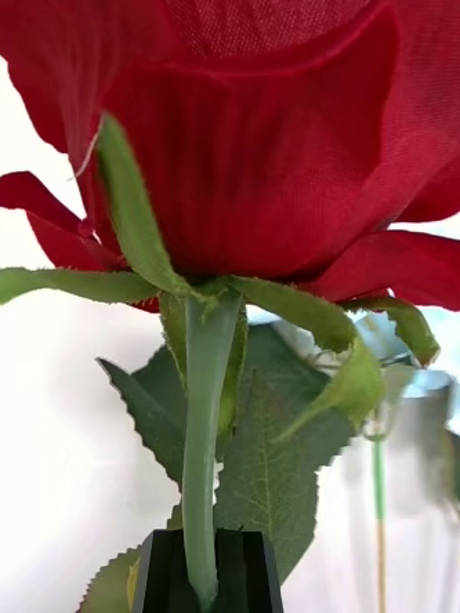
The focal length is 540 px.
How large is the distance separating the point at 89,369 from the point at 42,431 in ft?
0.104

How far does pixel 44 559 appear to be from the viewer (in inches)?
8.84

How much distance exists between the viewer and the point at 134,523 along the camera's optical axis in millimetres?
246

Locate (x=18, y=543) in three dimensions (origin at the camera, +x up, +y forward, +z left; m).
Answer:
(-0.095, 0.219, 0.085)

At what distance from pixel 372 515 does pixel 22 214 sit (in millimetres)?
254

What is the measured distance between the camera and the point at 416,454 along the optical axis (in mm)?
346

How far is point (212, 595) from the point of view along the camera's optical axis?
94 millimetres

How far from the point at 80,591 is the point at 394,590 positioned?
0.636 feet

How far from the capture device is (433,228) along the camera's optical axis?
1.197ft

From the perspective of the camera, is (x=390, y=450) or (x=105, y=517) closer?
(x=105, y=517)

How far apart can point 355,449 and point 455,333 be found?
4.90 inches

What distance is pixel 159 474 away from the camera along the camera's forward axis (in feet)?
0.829

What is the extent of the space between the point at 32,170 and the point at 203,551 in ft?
0.594

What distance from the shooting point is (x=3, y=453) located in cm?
21.7

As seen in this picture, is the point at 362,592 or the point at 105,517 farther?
the point at 362,592

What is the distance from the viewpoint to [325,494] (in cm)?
30.5

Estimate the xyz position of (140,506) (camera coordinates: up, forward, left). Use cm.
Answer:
(-9.0, 24.7, 4.1)

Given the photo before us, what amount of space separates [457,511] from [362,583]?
8.9cm

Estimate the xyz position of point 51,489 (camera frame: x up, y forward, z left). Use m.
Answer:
(-0.076, 0.227, 0.074)

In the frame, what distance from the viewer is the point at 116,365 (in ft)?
0.799
